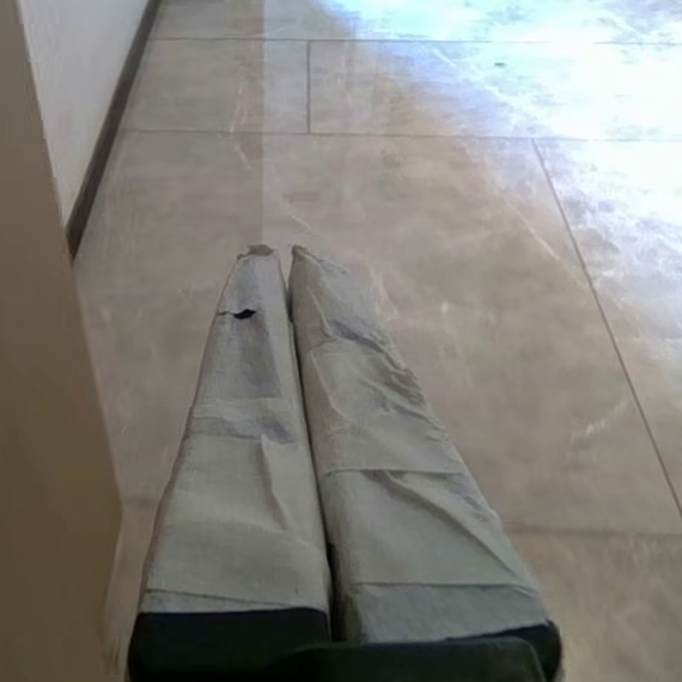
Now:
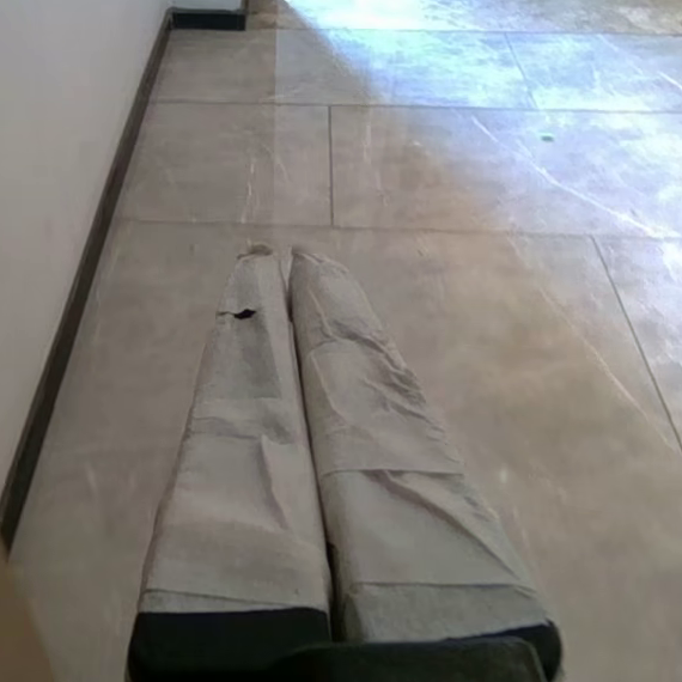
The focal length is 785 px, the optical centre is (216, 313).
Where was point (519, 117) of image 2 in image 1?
[476, 48]
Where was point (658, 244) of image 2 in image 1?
[587, 144]
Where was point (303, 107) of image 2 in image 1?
[285, 41]
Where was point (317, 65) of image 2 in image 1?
[299, 8]
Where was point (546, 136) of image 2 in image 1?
[498, 63]
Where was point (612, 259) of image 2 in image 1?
[547, 154]
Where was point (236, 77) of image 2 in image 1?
[226, 18]
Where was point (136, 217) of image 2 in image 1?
[139, 127]
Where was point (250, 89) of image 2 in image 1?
[238, 28]
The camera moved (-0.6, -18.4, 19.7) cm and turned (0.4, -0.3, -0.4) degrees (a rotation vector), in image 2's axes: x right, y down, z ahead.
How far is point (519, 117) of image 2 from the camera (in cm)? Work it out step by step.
Match in image 1: (476, 48)
Lens distortion: small
With the camera's turn undone = (476, 48) rotated by (-0.4, 0.3, 0.4) degrees = (482, 55)
Parallax in y = 55 − 117 = -62 px
Pixels from centre = 55 − 313 = -258 px
Depth = (focal length × move down − pixels from centre × move ahead) ÷ parallax = (785 × (-18.4) − (-258) × 19.7) ÷ (-62) = (-14444 − (-5082.6)) ÷ (-62) = -9361.4 ÷ (-62) = 151.0 cm
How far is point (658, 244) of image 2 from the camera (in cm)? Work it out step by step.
Match in image 1: (587, 144)
Lens distortion: small
With the camera's turn undone = (587, 144) rotated by (-0.4, 0.3, 0.4) degrees = (593, 152)
Parallax in y = 152 − 244 = -92 px
Pixels from centre = 152 − 313 = -161 px
Depth = (focal length × move down − pixels from centre × move ahead) ÷ parallax = (785 × (-18.4) − (-161) × 19.7) ÷ (-92) = (-14444 − (-3171.7)) ÷ (-92) = -11272.3 ÷ (-92) = 122.5 cm
